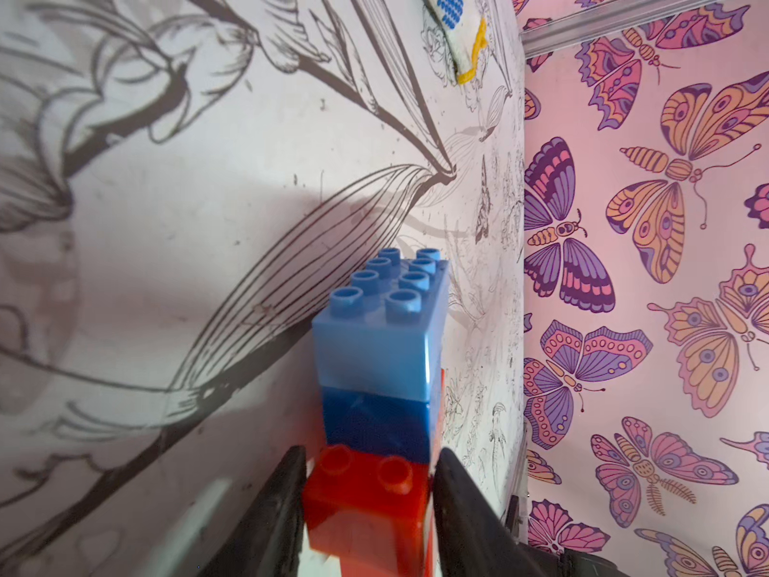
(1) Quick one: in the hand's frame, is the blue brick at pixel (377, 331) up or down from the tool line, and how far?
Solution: It's 4.1 cm up in the gripper's frame.
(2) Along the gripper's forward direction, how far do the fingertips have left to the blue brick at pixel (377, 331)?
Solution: Around 0.5 cm to go.
